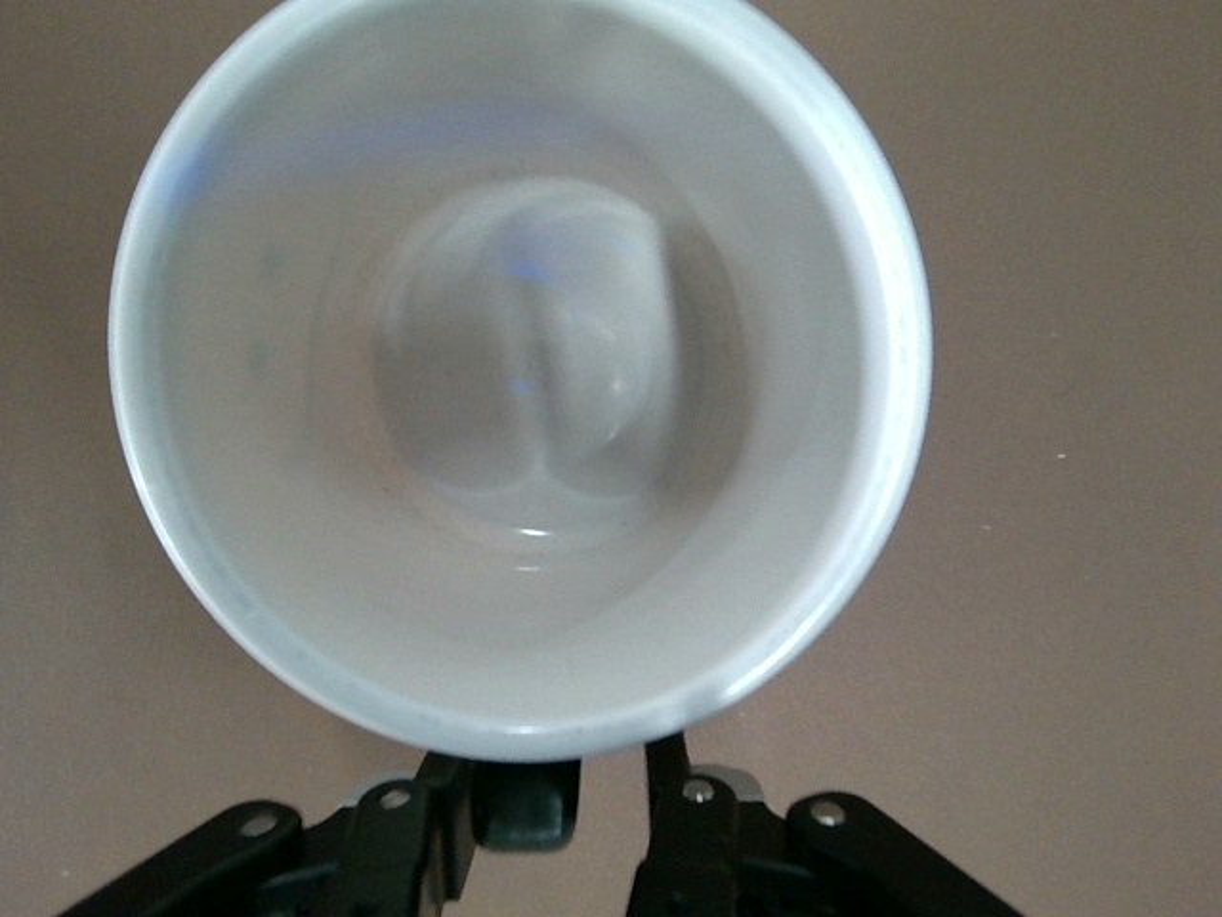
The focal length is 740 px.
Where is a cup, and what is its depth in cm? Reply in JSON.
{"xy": [520, 310], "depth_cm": 16.4}
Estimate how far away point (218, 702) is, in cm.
17.1
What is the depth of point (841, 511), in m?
0.091
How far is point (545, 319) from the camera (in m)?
0.165
